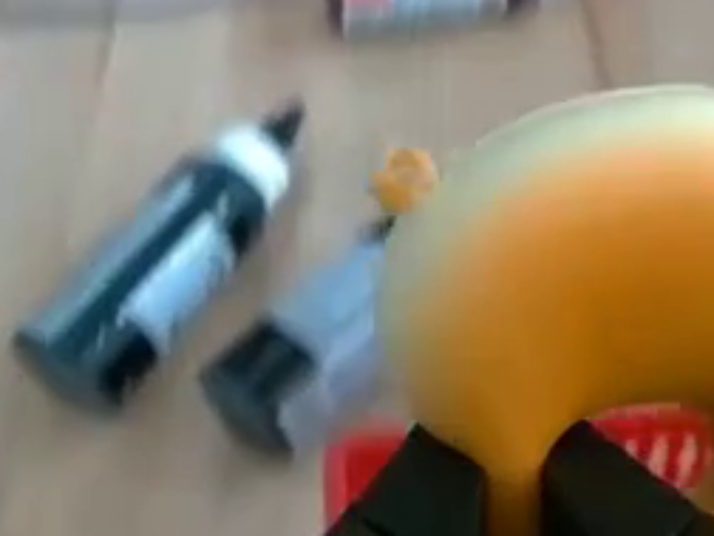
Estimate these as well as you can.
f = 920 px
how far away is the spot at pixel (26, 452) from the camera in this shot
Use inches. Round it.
It's roughly 11 in from the lens.
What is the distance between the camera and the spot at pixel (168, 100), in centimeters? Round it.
Around 34 cm.
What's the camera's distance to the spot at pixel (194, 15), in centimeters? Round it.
Estimated at 37 cm.
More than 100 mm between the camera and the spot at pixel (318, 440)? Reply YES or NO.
YES
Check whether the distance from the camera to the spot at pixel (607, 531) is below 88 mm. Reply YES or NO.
YES
